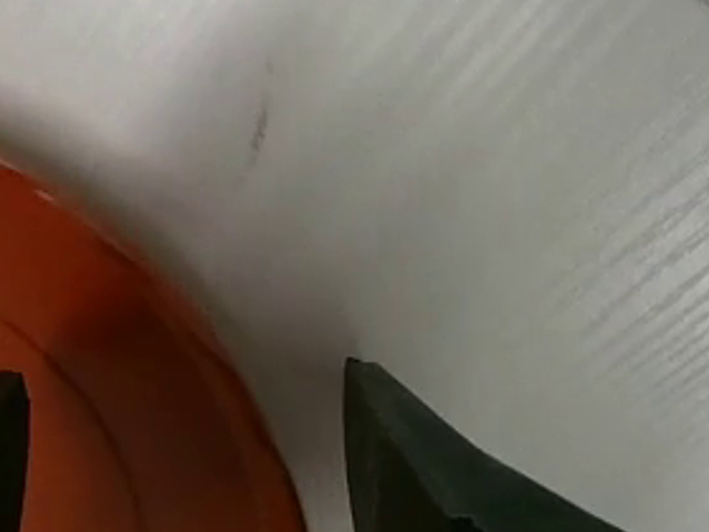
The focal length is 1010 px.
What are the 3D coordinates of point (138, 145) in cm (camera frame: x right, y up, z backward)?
(-3.3, 1.8, -14.8)

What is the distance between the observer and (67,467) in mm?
163

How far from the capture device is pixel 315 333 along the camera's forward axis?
0.517ft

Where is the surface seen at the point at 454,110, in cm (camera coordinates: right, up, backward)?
(1.4, 2.2, -14.3)

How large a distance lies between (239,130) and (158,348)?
0.121ft

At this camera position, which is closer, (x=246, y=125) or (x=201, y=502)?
(x=246, y=125)

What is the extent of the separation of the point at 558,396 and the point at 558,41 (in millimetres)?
54

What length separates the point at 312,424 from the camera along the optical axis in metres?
0.163

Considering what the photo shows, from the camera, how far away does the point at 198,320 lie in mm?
154

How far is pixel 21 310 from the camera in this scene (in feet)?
0.493

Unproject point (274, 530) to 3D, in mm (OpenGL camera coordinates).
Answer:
(-13, -44, -167)

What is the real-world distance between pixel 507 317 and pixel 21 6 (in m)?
0.086

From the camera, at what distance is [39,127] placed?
5.83 inches

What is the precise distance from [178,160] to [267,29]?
24mm

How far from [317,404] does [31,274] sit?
0.163 feet

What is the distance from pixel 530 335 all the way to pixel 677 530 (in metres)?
0.041

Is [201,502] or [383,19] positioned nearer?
[383,19]

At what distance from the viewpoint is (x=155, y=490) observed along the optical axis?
0.166 metres

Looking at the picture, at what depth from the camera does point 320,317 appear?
0.157 m

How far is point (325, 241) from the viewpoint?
0.499 ft
